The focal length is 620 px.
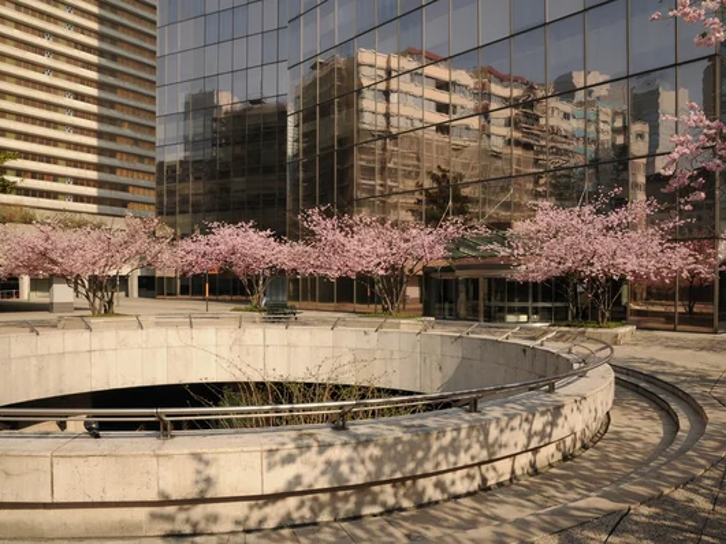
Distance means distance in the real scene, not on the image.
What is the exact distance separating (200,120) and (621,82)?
4812 centimetres

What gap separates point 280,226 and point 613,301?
40.4 m

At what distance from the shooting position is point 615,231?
89.6 ft

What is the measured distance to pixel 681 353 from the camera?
19295 mm

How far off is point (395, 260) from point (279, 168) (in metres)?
34.4

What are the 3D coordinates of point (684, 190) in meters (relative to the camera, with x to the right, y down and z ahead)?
(14.19, -3.59, 27.08)

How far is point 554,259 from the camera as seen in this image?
2539 centimetres

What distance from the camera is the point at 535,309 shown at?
1229 inches

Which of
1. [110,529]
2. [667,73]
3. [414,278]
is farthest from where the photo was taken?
[414,278]

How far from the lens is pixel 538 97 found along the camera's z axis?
104 feet

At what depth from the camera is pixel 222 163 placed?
214ft

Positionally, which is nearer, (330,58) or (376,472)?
(376,472)

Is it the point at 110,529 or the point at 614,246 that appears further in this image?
the point at 614,246

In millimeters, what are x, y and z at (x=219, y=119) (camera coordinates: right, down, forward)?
(-14953, -15887, 64597)

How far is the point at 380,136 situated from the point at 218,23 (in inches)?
1327

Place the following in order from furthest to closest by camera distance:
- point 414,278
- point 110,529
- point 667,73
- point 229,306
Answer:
point 229,306 → point 414,278 → point 667,73 → point 110,529

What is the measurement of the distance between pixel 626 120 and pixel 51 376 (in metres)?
26.1

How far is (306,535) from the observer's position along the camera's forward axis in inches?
255

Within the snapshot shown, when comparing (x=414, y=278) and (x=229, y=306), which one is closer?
(x=414, y=278)

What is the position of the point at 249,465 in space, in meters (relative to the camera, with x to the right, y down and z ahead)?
(-1.20, 2.04, 6.55)

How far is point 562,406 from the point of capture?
851 centimetres

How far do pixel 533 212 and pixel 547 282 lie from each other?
3639mm

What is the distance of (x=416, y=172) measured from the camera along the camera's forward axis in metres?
37.6
